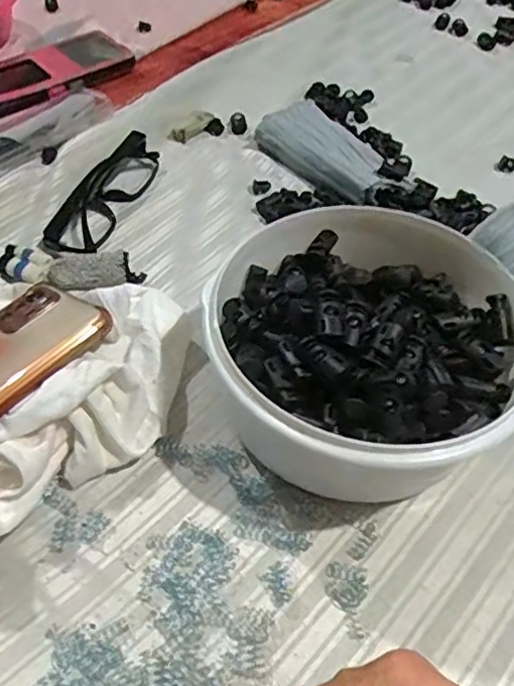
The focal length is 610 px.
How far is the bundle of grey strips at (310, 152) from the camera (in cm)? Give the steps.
Edge pixels: (269, 113), (372, 187)
Actual size: about 10.1 cm
Size in the image = sqrt((372 - 269)^2 + (187 - 113)^2) = 127 px
Depth = focal length * actual size / size in the image = 610 * 10.1 / 127 = 48.5 cm
